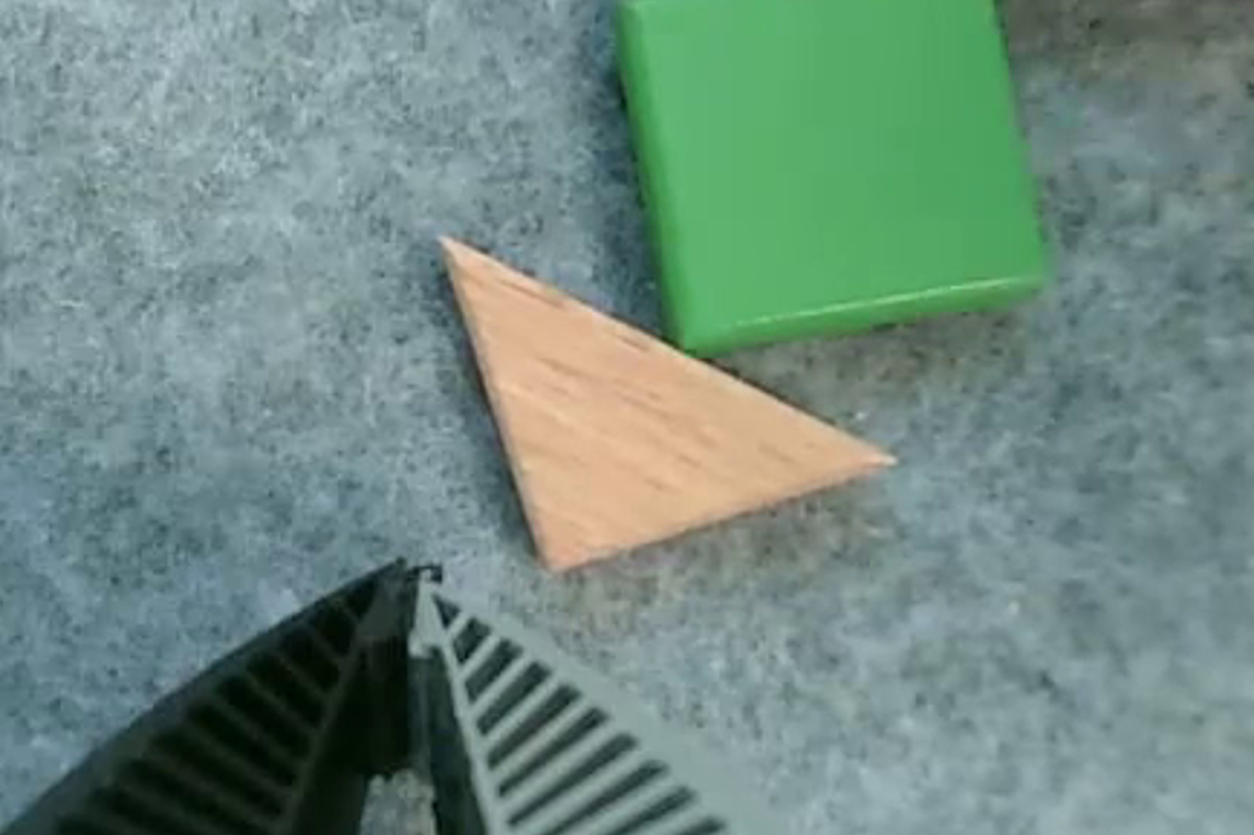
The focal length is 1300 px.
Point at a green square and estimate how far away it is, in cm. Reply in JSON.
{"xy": [827, 145], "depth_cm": 12.6}
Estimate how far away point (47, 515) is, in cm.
13.7
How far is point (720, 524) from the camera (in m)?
0.13
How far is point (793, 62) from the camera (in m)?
0.13
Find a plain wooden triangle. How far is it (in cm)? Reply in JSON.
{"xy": [642, 423], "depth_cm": 12.6}
